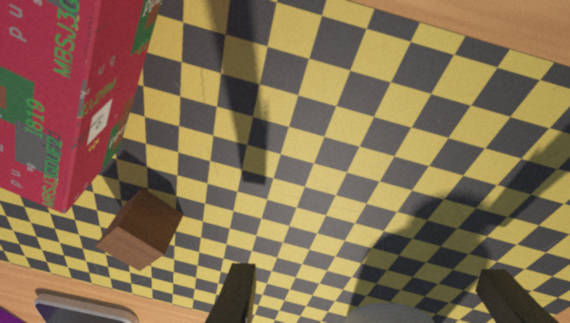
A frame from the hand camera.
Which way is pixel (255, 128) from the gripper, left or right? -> left
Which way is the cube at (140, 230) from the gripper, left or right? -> left
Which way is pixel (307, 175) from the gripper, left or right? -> left
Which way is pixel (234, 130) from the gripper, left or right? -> left
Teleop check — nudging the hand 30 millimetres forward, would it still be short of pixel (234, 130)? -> no
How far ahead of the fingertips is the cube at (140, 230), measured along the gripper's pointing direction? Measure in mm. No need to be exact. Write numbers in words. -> thirteen millimetres
